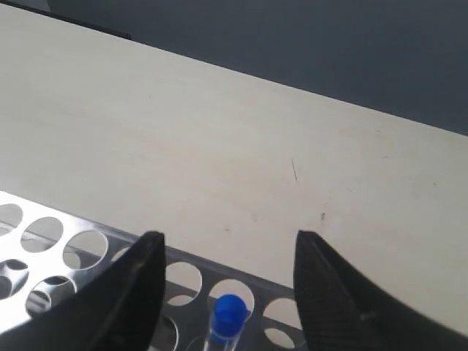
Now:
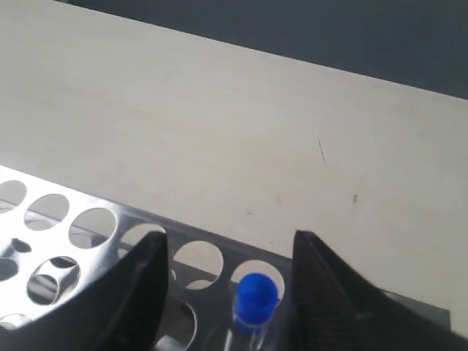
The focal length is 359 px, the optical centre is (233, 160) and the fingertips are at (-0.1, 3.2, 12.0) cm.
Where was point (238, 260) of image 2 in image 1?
[216, 279]
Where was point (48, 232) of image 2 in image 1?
[43, 253]
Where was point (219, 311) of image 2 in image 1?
[198, 324]
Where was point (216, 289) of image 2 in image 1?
[196, 305]
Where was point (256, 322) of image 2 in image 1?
[228, 335]
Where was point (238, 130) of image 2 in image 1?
[217, 149]
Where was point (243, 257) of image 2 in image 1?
[219, 276]
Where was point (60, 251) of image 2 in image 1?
[54, 272]
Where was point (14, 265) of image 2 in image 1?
[11, 285]
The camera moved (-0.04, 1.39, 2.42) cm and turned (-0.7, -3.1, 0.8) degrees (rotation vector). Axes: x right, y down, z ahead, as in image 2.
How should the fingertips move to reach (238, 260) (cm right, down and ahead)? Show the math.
Same point in image 1: (216, 279)
Lens distortion: small
With the camera's turn undone = (216, 279) rotated by (0.7, 3.1, -0.8) degrees = (237, 274)
Parallax in y = 274 − 260 = 14 px
Pixels from centre = 274 − 160 = 114 px
Depth = (focal length × move down − pixels from centre × move ahead) / parallax = (359 × 1.39 − 114 × 2.42) / 14 = (499.01 − 275.88) / 14 = 223.13 / 14 = 15.9 cm
Right of the camera = (x − centre x) × depth / focal length = (238 − 233) × 15.9 / 359 = 0.2 cm
Down from the camera = (y − centre y) × depth / focal length = (260 − 160) × 15.9 / 359 = 4.4 cm
Offset = (right, down, depth) − fingertips = (0.2, 4.4, 15.9) − (-0.1, 3.2, 12.0) = (0.3, 1.2, 3.9) cm
If I closed now, would that point be between the fingertips? no
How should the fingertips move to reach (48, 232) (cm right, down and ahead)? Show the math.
Same point in image 1: (43, 253)
Lens distortion: small
With the camera's turn undone = (43, 253) rotated by (0.7, 3.1, -0.8) degrees = (69, 248)
Parallax in x = 69 − 48 = 21 px
Pixels from centre = 69 − 233 = -164 px
Depth = (focal length × move right − pixels from centre × move ahead) / parallax = (359 × (-0.04) − (-164) × 2.42) / 21 = (-14.36 − (-396.88)) / 21 = 382.52 / 21 = 18.2 cm
Right of the camera ≈ -9.2 cm
Down from the camera ≈ 3.6 cm
Offset = (right, down, depth) − fingertips = (-9.2, 3.6, 18.2) − (-0.1, 3.2, 12.0) = (-9.1, 0.4, 6.2) cm
If I closed now, would that point be between the fingertips? no
